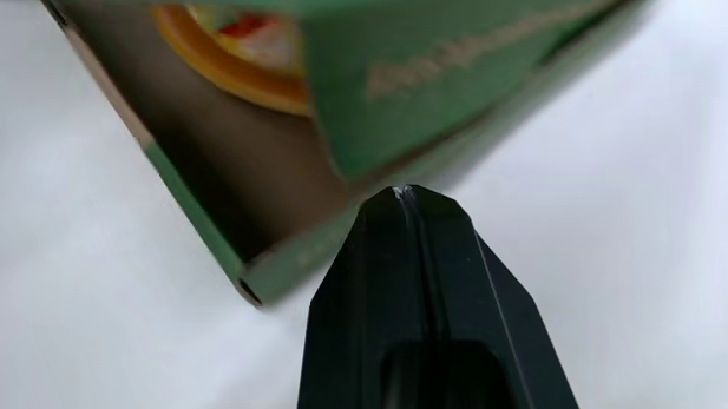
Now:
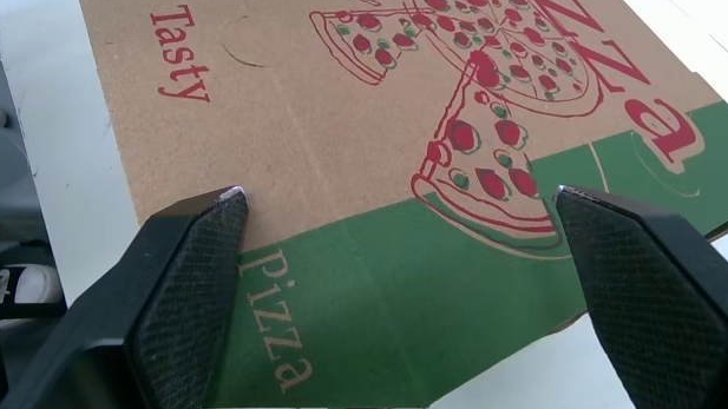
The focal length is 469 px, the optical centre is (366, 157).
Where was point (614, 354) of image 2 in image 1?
on the gripper
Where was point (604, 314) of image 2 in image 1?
on the gripper
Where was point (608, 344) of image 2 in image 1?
on the gripper
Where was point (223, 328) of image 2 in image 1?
on the gripper
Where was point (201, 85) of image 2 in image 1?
out of view
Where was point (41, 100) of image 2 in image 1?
out of view
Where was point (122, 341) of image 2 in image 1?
on the gripper
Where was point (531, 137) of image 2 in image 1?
out of view
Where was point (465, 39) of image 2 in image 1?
out of view
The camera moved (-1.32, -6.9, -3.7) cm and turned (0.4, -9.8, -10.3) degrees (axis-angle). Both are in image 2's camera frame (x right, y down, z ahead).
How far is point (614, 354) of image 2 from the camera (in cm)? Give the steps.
Match in image 1: it moves with the camera, so can't triangulate
Estimated depth: about 8.2 cm
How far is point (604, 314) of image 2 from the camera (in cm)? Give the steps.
Match in image 1: it moves with the camera, so can't triangulate
Estimated depth: about 8.5 cm
